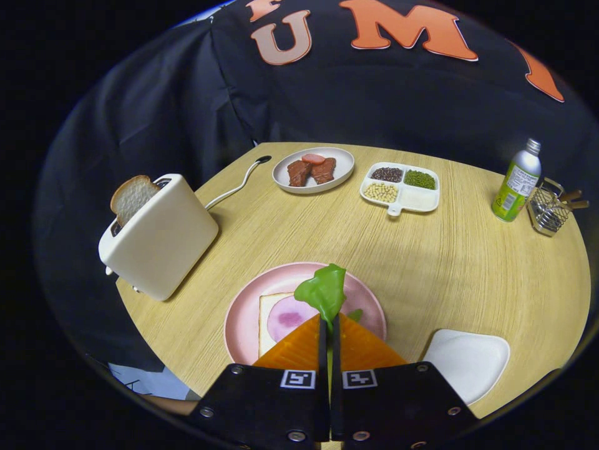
- distance from camera to the toaster at (160,234)? [meters] Number only.
= 0.287
- So how far away from us is the leafy greens at (322,292) in this picture? [meters] Number only.
= 0.144
- How much more remote from the camera is the spot at (205,261) than the spot at (260,289)? [meters] Number only.
= 0.104
- How far is the spot at (221,284) from me, looking through this camera? [meters] Number only.
= 0.330
